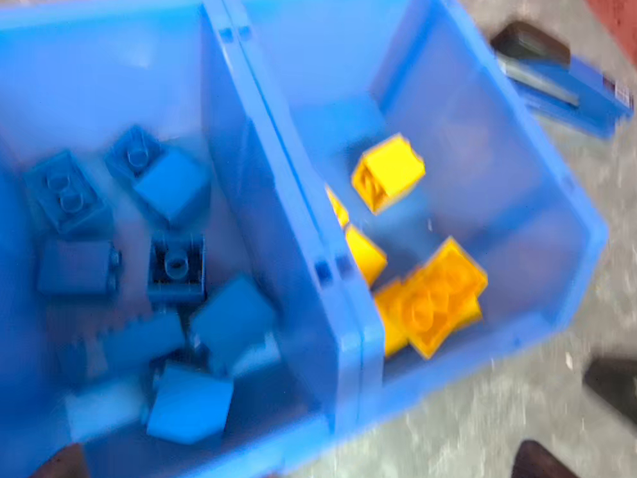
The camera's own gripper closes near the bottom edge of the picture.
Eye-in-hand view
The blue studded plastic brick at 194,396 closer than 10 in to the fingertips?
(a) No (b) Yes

(b) Yes

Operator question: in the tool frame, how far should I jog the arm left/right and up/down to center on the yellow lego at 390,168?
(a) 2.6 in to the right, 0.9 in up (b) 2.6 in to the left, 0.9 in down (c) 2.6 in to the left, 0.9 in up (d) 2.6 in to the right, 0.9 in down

(d) 2.6 in to the right, 0.9 in down

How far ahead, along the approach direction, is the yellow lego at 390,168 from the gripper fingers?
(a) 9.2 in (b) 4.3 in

(a) 9.2 in

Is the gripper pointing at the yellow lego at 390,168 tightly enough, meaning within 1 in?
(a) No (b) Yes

(a) No

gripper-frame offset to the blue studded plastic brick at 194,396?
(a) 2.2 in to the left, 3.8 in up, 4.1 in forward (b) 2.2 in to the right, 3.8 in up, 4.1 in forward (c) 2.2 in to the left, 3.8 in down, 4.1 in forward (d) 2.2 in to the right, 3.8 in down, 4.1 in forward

(c) 2.2 in to the left, 3.8 in down, 4.1 in forward

